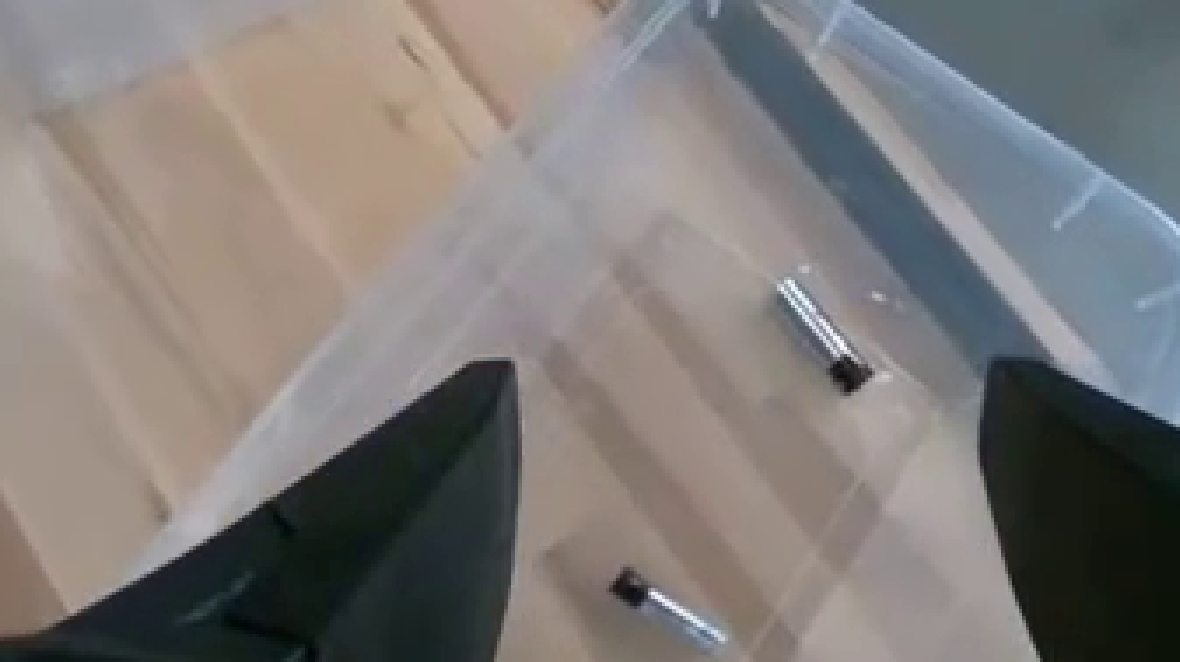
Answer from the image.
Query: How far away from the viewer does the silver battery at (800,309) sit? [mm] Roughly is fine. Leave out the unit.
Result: 447
